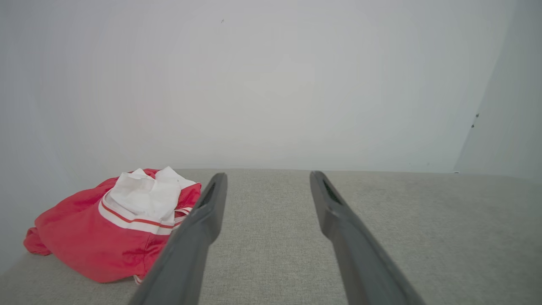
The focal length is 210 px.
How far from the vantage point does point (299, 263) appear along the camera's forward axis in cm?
24.8

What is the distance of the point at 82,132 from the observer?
561mm

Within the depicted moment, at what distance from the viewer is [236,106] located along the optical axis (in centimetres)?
56.7

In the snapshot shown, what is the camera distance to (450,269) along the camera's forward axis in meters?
0.231

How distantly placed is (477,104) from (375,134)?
0.312 metres

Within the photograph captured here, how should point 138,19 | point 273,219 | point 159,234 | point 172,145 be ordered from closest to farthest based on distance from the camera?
point 159,234, point 273,219, point 138,19, point 172,145

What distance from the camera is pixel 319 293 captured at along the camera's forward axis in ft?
0.714

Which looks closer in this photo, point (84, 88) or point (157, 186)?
point (157, 186)

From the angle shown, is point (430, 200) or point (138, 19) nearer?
point (430, 200)

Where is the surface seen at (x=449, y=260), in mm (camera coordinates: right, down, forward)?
(218, 139, 240)

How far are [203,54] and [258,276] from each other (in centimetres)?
48.5

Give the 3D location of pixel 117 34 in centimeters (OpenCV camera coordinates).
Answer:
(-35.6, -26.1, 46.9)

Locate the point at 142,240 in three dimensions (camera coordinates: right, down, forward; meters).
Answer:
(-0.146, 0.108, 0.233)

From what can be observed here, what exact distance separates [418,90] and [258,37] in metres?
0.479

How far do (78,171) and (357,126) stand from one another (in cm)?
85.6

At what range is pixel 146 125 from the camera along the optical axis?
0.568m

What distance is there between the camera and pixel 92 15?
0.447 m

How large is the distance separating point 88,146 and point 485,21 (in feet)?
3.817

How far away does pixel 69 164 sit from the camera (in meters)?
0.599

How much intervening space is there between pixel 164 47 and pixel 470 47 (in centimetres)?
81.5

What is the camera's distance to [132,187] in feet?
0.968

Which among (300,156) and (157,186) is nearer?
(157,186)

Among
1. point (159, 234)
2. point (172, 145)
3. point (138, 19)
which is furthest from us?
point (172, 145)
